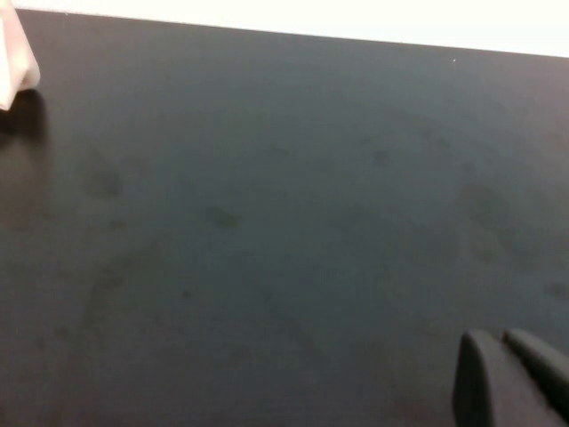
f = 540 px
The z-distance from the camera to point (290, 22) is 506 mm.
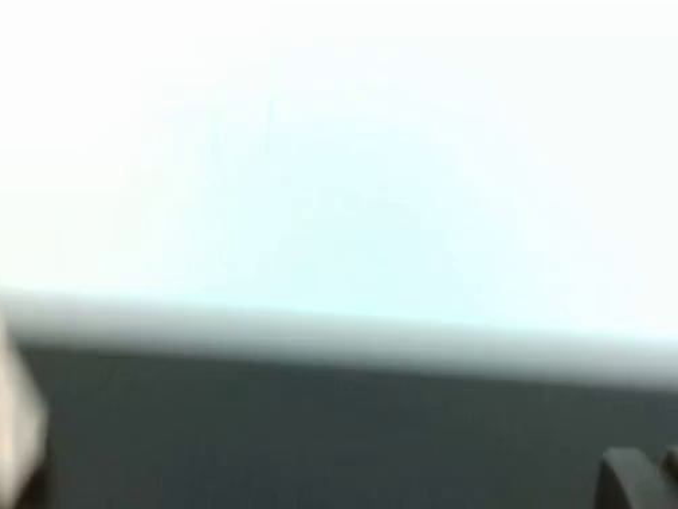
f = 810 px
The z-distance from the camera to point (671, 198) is 613 mm.
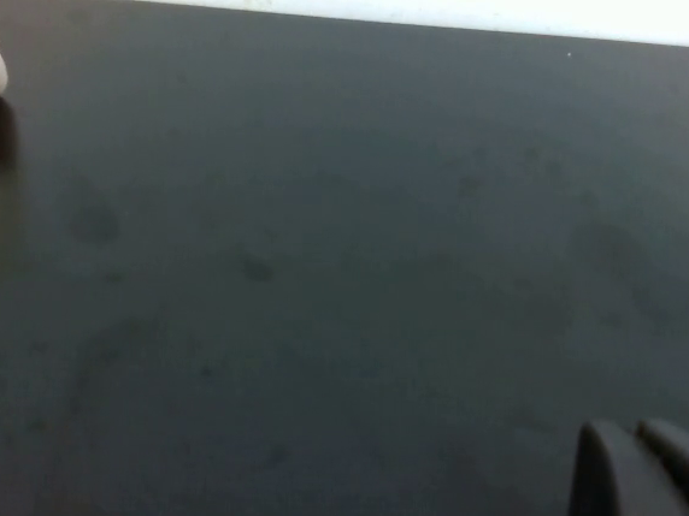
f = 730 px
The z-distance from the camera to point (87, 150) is 348 mm.
